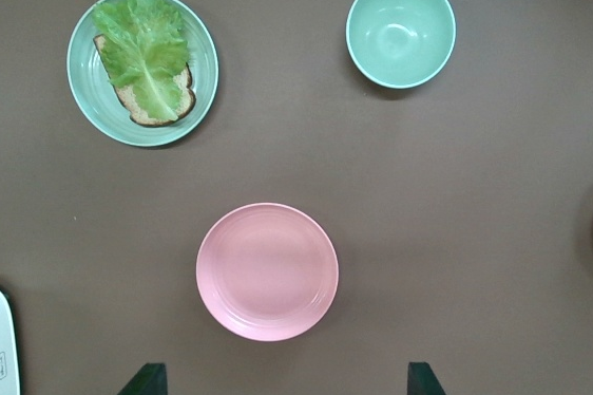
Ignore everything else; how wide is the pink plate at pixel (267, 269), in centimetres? 19.8
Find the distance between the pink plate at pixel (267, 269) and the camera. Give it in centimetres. 59.3
